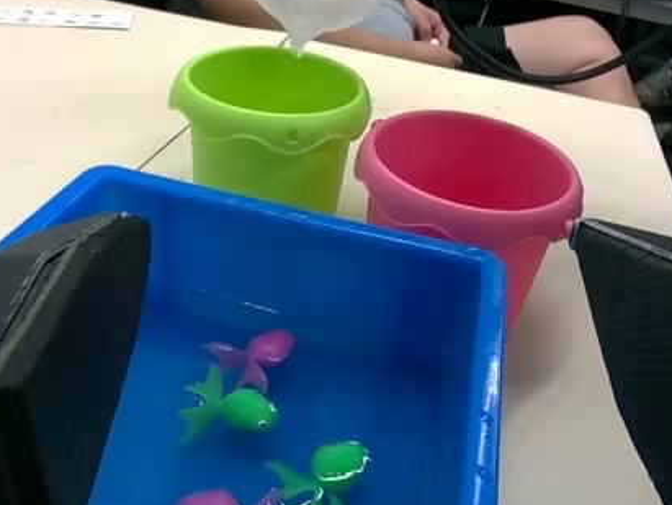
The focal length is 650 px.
I want to know how far the spot at pixel 197,432 is from the camera. Measure in cm.
27.5
Looking at this photo, what's the depth of the spot at pixel 476,97, in cm?
66.8
How far does the camera sit from the spot at pixel 398,43, in cm?
91.0
Is it more than 60 cm from the camera to the spot at pixel 434,51?
yes
How far away does the spot at pixel 236,321 sit from the point where this was shot, in cm?
31.3
